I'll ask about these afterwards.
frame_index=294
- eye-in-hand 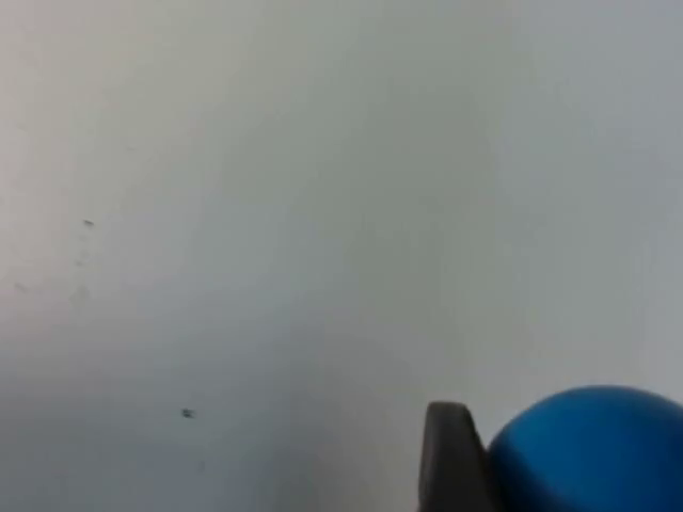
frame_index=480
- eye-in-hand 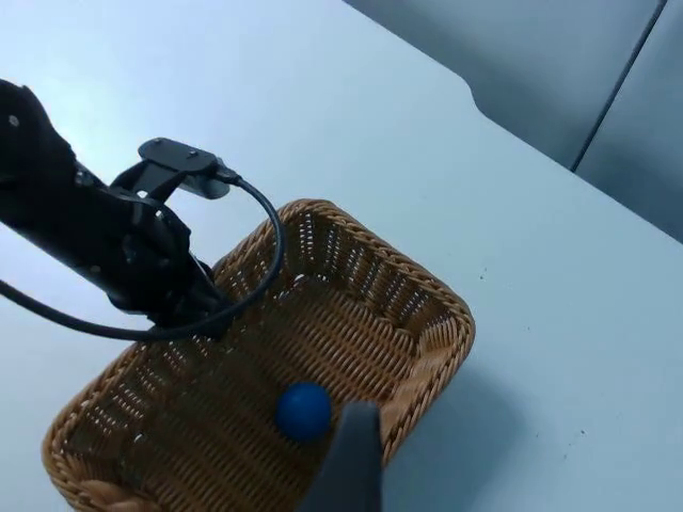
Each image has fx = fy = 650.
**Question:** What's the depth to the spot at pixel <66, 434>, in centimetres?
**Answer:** Close to 45.9 cm.

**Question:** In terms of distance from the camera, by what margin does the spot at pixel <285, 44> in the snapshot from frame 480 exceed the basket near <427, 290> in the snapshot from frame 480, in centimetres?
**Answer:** The spot at pixel <285, 44> in the snapshot from frame 480 is 23.5 cm farther back.

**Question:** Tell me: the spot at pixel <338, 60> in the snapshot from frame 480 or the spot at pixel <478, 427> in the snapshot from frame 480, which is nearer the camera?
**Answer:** I'd say the spot at pixel <478, 427> in the snapshot from frame 480.

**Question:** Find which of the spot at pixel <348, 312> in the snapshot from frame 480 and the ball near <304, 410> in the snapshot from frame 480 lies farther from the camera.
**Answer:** The spot at pixel <348, 312> in the snapshot from frame 480.

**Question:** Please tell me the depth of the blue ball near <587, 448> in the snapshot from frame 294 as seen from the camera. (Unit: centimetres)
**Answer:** 9.9 cm or so.

